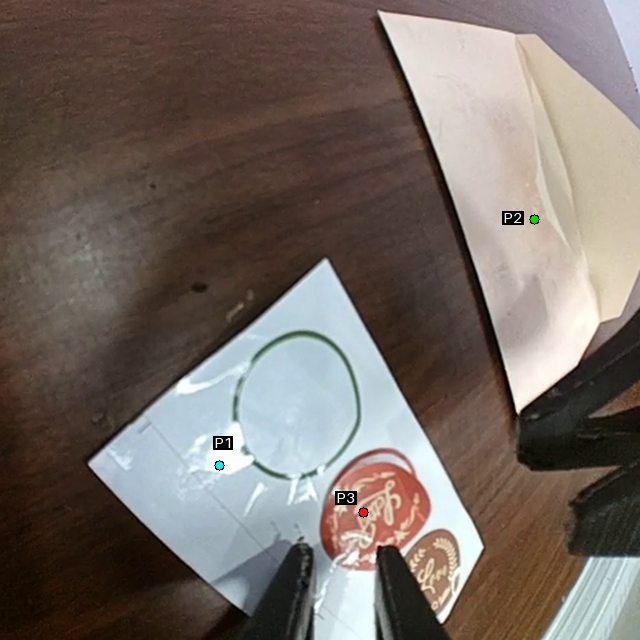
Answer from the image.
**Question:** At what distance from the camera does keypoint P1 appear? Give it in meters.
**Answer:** around 0.085 m

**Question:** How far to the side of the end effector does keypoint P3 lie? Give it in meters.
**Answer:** right by 0.005 m

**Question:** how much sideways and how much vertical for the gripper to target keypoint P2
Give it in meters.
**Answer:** right by 0.079 m, then up by 0.055 m

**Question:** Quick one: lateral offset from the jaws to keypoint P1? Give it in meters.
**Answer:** left by 0.025 m

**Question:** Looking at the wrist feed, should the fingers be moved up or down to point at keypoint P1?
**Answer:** up

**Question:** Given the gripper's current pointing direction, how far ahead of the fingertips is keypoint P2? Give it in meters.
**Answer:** around 0.116 m

